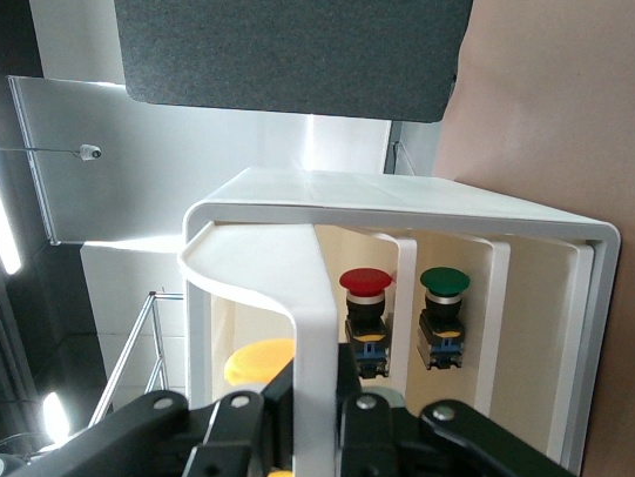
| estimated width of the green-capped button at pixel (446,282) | 3.6 cm. |
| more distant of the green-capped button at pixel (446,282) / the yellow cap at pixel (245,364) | The green-capped button. |
